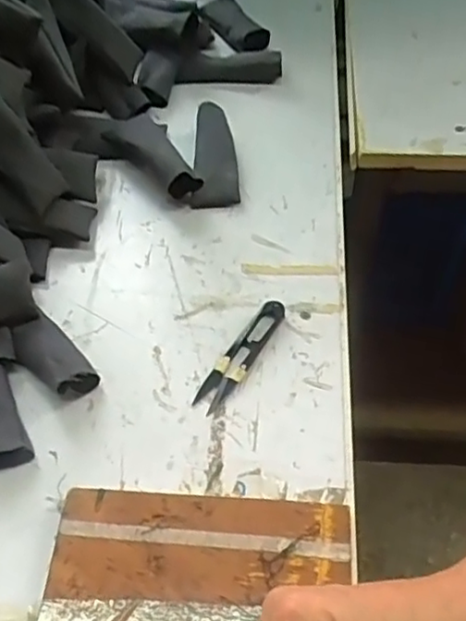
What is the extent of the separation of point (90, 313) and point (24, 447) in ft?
0.404

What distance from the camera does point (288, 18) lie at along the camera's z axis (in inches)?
28.70

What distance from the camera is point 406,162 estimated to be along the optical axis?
0.612 metres

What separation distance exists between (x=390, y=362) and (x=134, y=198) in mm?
581

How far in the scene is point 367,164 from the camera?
0.615 m

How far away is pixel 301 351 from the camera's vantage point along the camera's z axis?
19.13 inches

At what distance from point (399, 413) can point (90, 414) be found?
748 millimetres

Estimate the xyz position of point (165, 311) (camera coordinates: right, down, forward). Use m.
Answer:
(-0.051, 0.002, 0.509)

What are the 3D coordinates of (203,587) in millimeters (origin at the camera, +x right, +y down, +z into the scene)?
(-17, 160, 374)

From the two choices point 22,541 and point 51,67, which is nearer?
point 22,541

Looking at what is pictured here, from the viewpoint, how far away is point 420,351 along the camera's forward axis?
3.307 feet

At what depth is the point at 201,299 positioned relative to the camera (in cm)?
51.7

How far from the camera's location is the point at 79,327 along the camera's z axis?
20.02 inches

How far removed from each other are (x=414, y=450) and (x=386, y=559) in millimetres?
197

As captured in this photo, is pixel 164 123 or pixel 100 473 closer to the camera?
pixel 100 473

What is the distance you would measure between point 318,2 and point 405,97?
7.67 inches

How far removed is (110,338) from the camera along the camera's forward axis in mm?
496

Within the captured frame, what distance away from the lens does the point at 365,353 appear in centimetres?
102.6

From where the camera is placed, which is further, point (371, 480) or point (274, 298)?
point (371, 480)

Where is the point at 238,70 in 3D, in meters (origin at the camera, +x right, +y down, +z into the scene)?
(0.005, -0.235, 0.676)

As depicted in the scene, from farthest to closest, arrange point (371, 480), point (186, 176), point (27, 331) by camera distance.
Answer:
point (371, 480) → point (186, 176) → point (27, 331)

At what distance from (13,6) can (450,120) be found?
0.389 metres

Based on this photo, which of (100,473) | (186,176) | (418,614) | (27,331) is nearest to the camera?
(418,614)
